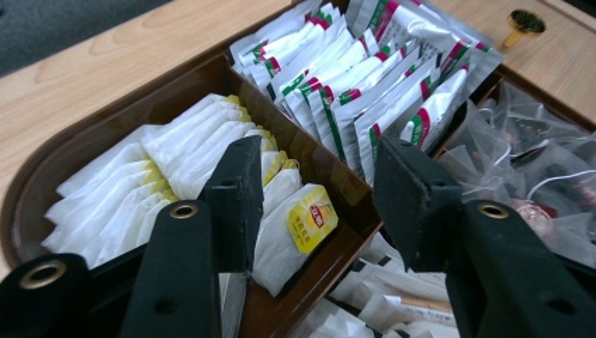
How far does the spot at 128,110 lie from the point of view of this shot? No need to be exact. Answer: Looks like 150 millimeters.
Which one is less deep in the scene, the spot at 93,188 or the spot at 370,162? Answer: The spot at 93,188 is in front.
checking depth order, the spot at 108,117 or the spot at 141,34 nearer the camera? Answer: The spot at 108,117.
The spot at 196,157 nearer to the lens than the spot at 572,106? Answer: Yes.
